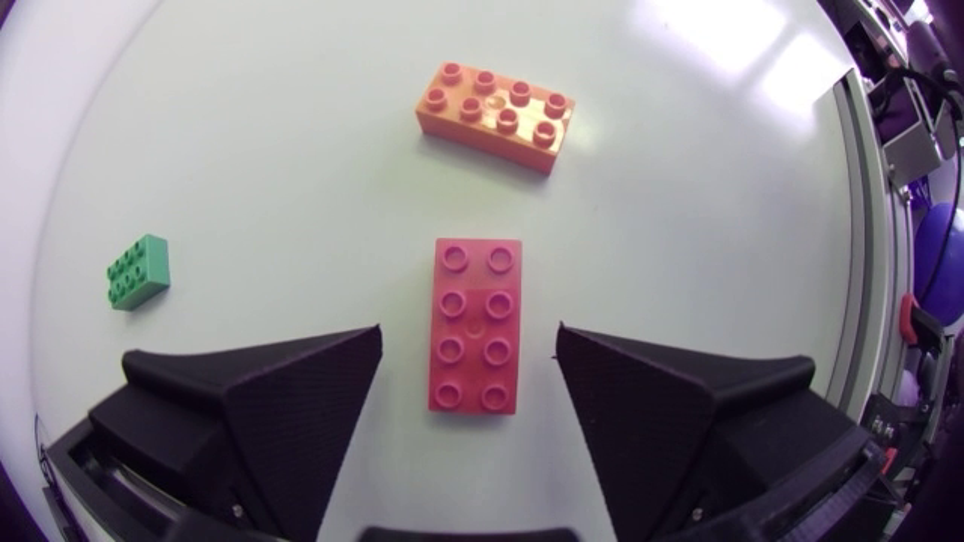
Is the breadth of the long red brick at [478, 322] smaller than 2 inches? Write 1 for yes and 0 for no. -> 1
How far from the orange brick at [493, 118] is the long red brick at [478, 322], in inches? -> 3.2 inches
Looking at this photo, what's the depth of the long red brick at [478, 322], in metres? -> 0.115 metres
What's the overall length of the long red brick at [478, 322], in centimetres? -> 6.2 centimetres
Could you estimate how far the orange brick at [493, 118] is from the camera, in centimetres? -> 13.3 centimetres
